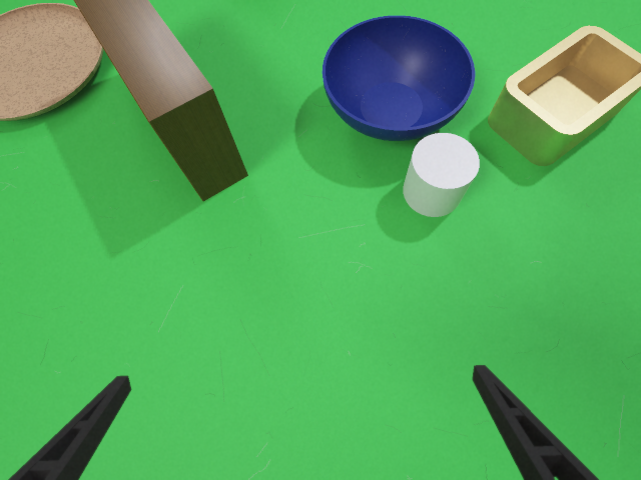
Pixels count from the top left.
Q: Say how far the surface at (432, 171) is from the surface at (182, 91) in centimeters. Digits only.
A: 15.4
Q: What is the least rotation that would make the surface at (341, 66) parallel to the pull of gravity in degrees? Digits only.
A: 32
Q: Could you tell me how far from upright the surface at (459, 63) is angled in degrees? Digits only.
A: 17
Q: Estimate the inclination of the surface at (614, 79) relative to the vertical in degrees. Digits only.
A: 0
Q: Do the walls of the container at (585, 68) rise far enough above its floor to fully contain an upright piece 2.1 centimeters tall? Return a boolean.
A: true
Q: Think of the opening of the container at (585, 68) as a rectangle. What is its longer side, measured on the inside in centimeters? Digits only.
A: 8.1
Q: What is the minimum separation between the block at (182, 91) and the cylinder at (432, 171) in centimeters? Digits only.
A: 11.6
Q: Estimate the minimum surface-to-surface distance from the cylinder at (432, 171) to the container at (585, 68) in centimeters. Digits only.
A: 5.2
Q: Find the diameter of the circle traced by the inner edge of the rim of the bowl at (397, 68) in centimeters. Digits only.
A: 10.2
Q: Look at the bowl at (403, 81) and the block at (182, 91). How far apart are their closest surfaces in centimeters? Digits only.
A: 7.2
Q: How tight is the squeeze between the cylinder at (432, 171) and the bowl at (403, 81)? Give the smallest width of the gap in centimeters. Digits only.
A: 0.6
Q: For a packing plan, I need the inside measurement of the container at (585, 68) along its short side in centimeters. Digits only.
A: 4.6
